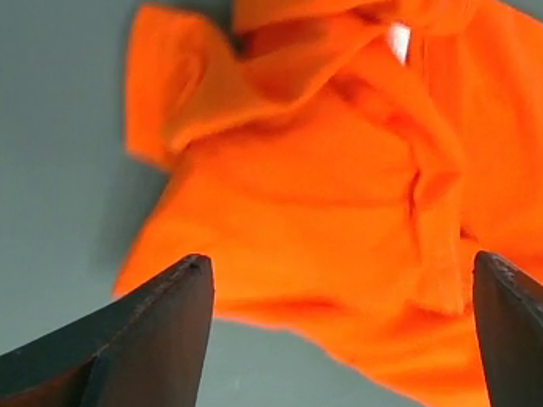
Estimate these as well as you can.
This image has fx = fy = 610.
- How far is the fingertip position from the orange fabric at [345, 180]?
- approx 3.8 inches
